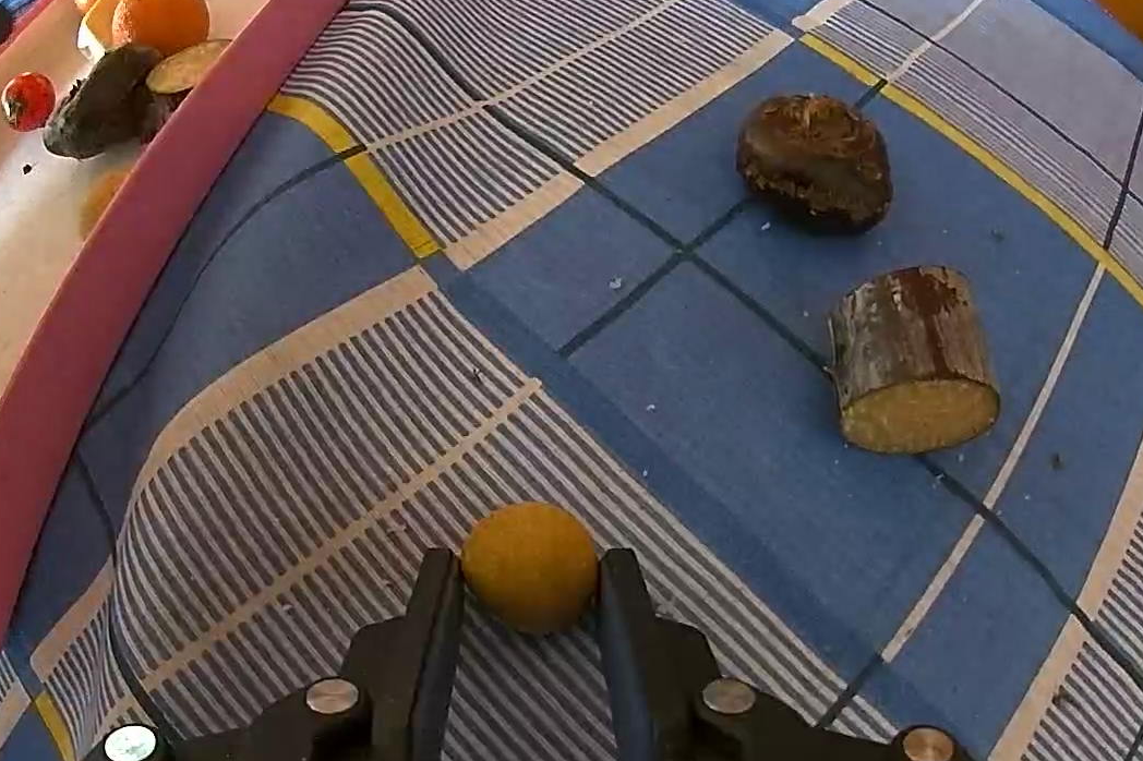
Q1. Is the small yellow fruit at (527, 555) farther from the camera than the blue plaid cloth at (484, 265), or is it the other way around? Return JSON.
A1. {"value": "blue plaid cloth"}

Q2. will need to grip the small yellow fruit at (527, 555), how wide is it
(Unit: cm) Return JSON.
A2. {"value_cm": 2.4}

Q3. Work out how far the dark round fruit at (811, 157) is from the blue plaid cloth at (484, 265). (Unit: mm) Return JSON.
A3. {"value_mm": 86}

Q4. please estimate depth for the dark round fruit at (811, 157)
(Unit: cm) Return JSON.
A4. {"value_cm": 14.8}

